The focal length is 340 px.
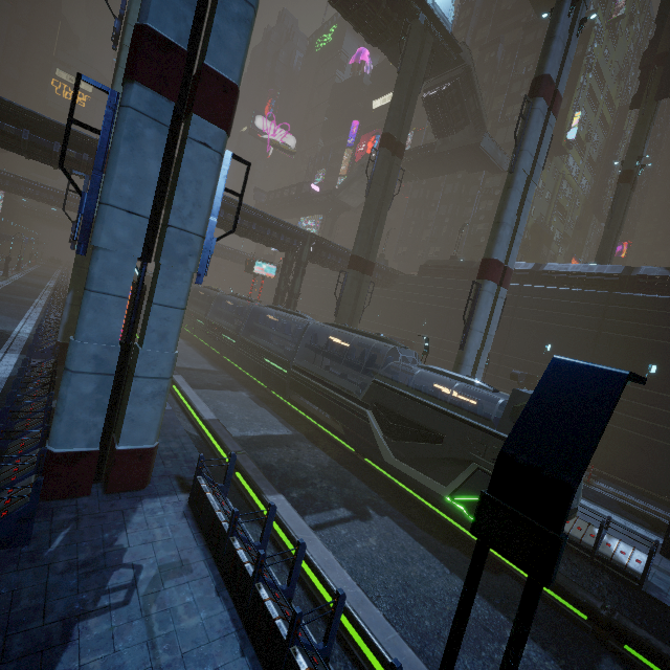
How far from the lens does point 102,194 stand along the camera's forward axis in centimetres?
696

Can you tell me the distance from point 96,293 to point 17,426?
18.2 ft

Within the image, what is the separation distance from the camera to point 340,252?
3278 centimetres

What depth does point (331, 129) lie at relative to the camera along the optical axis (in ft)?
246

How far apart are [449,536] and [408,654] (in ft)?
20.8

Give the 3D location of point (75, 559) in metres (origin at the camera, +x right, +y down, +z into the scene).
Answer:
(-4.79, 4.15, 6.19)

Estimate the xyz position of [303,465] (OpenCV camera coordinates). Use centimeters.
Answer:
(-139, 566, 1455)

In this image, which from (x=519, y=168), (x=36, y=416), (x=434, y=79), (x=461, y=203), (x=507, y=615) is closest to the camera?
(x=507, y=615)

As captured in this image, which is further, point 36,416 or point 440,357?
point 440,357

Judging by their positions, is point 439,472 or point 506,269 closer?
point 439,472

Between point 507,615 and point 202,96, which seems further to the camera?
point 507,615

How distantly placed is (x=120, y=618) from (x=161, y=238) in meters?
7.31

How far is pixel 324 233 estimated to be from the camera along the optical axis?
56719mm

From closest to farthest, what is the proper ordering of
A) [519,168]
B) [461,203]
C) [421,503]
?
[421,503], [519,168], [461,203]

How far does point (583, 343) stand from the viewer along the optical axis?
953 inches

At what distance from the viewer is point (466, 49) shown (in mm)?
29484

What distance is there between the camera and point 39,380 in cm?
1227

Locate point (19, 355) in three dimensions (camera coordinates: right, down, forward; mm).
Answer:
(-14906, 964, 15820)

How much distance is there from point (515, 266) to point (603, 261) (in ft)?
20.1

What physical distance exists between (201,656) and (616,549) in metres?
12.7

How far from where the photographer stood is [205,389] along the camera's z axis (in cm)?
2130

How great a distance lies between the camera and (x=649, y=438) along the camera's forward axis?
2072 centimetres

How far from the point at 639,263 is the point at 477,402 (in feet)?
271
